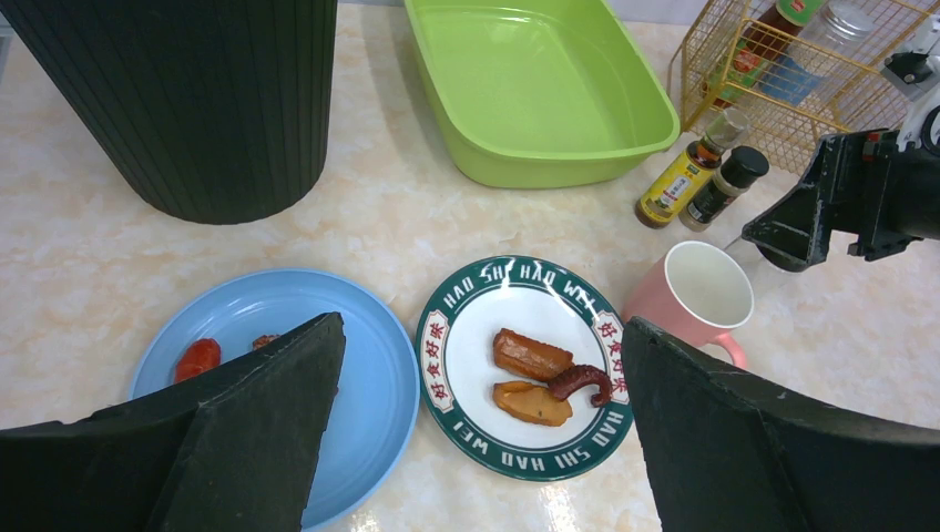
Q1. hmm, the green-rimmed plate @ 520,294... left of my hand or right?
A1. Right.

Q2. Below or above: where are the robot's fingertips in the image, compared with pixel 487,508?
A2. Above.

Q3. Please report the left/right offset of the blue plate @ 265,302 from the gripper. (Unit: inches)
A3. Left 7 inches.

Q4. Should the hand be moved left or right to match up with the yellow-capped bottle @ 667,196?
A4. Right.

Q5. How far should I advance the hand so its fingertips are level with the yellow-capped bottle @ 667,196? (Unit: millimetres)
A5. Around 308 millimetres.

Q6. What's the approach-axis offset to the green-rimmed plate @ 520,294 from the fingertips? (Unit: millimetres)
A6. Around 193 millimetres.

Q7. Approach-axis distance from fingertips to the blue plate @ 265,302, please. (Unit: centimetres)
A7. Around 15 centimetres.

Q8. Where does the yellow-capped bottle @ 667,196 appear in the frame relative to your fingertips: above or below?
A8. Above.

